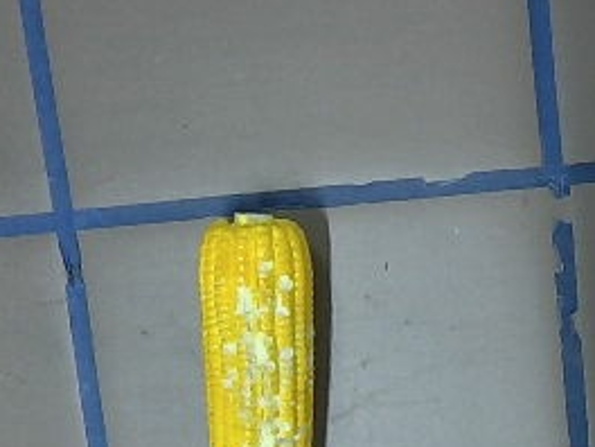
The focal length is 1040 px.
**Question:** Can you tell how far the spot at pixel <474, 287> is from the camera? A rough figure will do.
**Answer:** 49 centimeters.

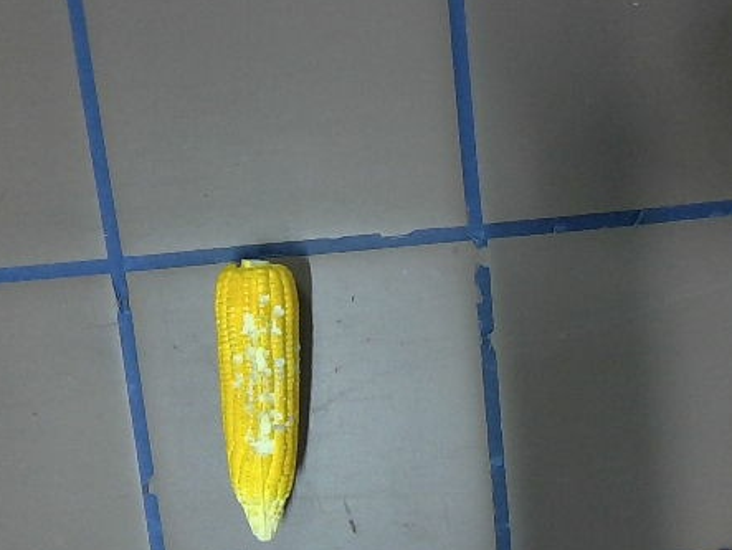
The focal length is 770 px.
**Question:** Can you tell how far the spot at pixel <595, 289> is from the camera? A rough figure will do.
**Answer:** 49 centimeters.

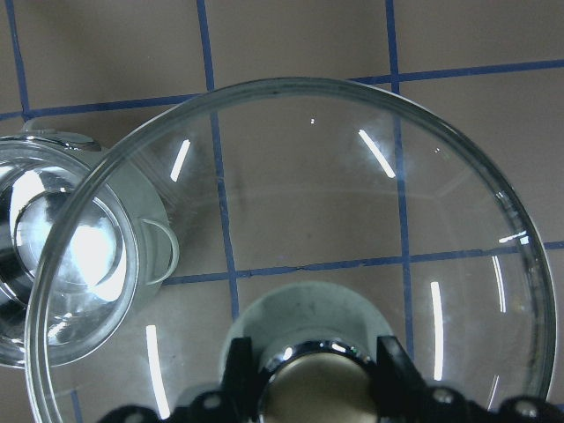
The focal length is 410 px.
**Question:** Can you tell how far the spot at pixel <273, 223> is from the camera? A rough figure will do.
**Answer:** 55 centimeters.

